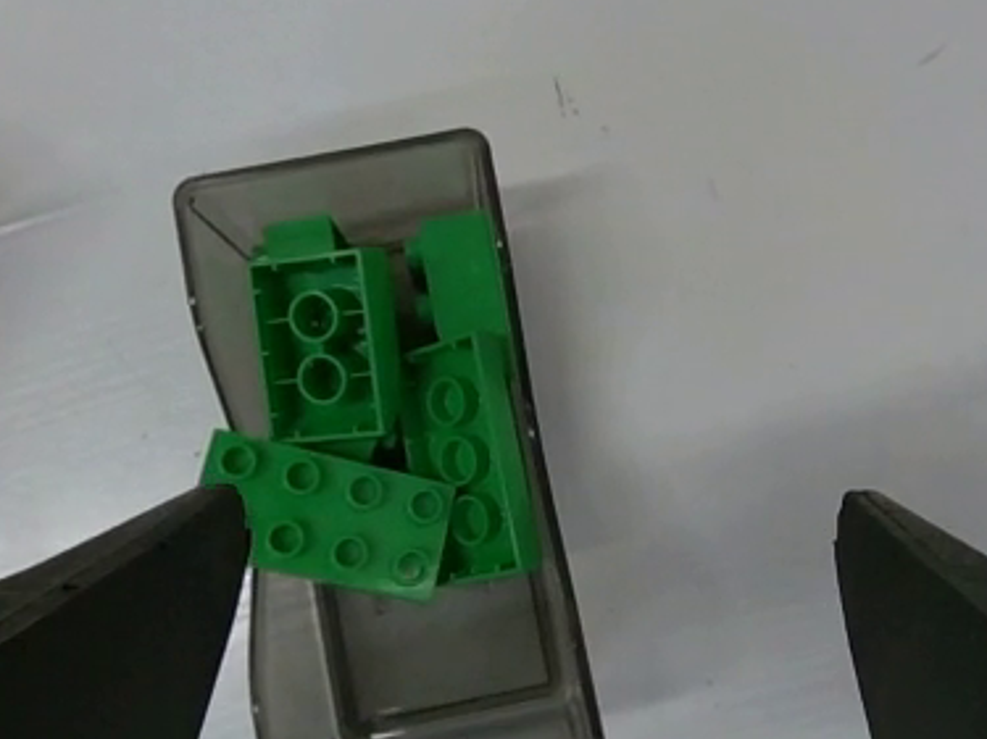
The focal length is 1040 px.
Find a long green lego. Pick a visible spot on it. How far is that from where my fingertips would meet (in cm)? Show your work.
Where the fingertips would meet: at (535, 514), depth ≈ 14.9 cm
Long green lego: at (338, 522), depth ≈ 26.0 cm
Ahead = object depth - fingertip depth = 26.0 - 14.9 = 11.1 cm
Right of the fingertips ≈ -5.4 cm
Down from the fingertips ≈ 1.6 cm
Distance = sqrt(ahead^2 + right^2 + down^2) = sqrt(11.1^2 + (-5.4)^2 + 1.6^2) = 12.4 cm
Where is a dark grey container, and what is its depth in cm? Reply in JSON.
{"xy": [390, 703], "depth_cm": 30.3}
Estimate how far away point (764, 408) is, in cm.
32.0
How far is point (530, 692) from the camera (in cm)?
30.4
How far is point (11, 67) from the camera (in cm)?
32.4
